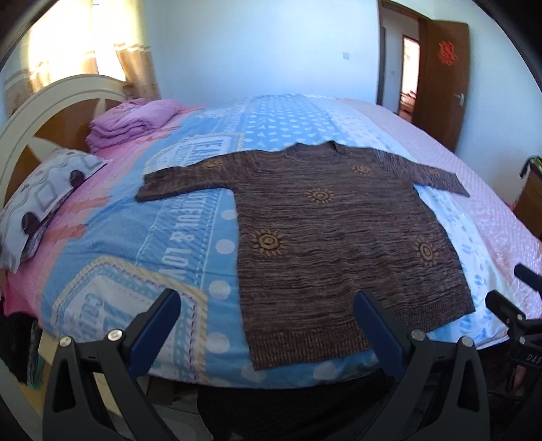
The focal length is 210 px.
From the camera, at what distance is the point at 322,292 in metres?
0.26

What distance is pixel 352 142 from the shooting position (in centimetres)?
58.2

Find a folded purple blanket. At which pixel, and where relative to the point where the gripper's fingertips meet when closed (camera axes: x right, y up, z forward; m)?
[132, 122], offset (-0.694, 0.605, 0.686)

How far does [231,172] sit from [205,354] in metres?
0.39

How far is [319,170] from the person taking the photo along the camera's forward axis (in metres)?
0.46

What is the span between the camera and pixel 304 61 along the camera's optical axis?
1.70 metres

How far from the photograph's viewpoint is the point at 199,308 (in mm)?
251

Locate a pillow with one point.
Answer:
[44,200]

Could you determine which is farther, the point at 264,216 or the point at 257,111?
the point at 257,111

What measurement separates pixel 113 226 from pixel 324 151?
22.14 inches

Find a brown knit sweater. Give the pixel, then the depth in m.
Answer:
[325,231], 0.329 m

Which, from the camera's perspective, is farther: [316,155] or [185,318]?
[316,155]

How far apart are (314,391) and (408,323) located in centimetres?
15.8

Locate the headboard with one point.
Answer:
[51, 98]

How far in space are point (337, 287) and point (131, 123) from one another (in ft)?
3.83

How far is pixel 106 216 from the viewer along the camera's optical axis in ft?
1.25

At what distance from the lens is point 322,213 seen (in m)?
0.36

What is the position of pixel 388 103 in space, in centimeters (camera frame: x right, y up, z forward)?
(258.6, 266.3, 314.9)

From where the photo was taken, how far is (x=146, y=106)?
92.9cm

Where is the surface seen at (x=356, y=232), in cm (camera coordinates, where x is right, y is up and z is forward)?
(15.1, -0.2, 31.8)

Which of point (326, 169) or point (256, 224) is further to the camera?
point (326, 169)
